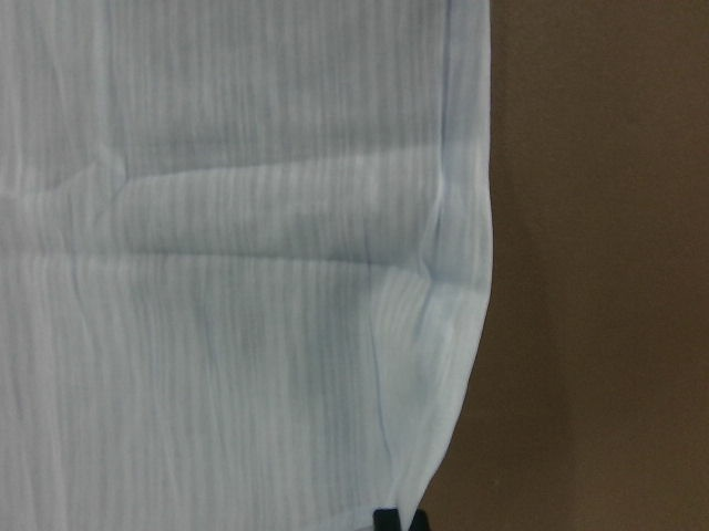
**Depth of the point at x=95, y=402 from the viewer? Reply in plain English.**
The point at x=95, y=402 is at a depth of 0.184 m.

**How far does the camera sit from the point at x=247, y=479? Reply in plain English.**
The photo places the point at x=247, y=479 at a depth of 0.183 m.

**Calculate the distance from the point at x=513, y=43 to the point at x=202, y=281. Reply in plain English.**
The segment joining the point at x=513, y=43 and the point at x=202, y=281 has a length of 0.132 m.

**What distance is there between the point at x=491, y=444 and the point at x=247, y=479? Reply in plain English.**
The estimated distance from the point at x=247, y=479 to the point at x=491, y=444 is 0.087 m.

